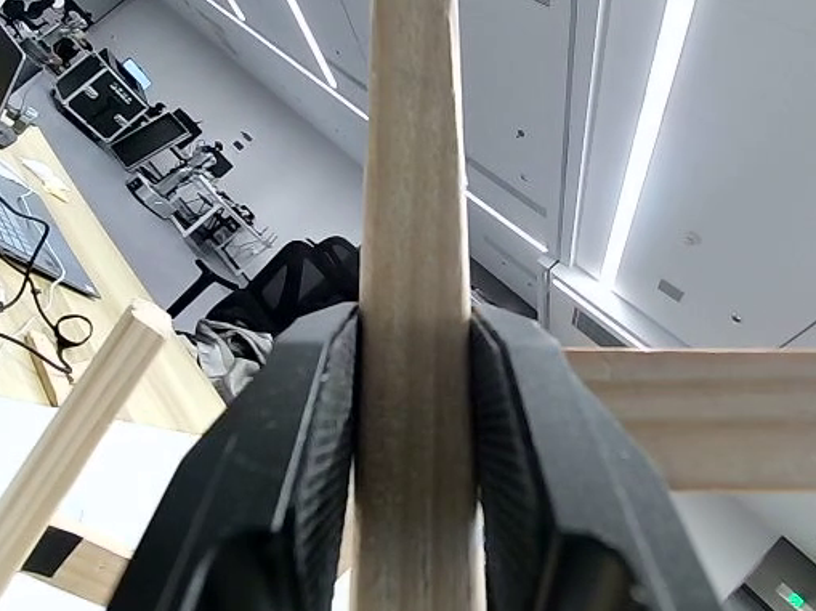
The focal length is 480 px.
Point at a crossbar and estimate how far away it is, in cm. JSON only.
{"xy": [743, 411], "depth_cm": 11.4}
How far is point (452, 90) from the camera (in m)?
0.112
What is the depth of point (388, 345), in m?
0.091
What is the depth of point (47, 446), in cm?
19.3
